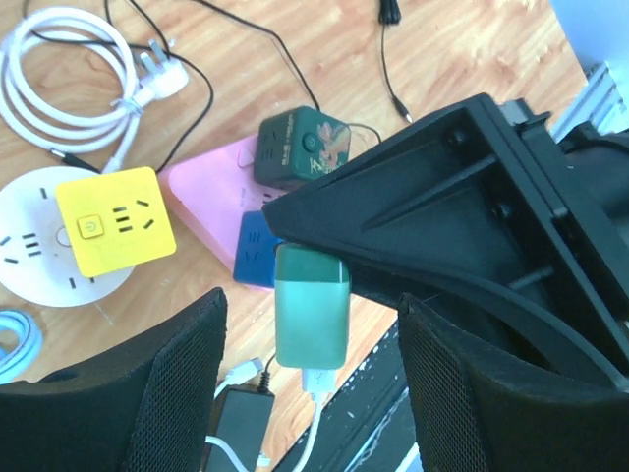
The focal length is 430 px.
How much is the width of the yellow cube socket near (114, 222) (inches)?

Roughly 2.3 in

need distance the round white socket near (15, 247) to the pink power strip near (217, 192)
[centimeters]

Roughly 14.3 cm

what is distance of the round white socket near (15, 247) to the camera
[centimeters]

Roughly 28.5 cm

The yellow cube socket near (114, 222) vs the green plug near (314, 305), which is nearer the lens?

The green plug

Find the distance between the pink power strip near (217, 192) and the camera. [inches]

Roughly 13.3 in

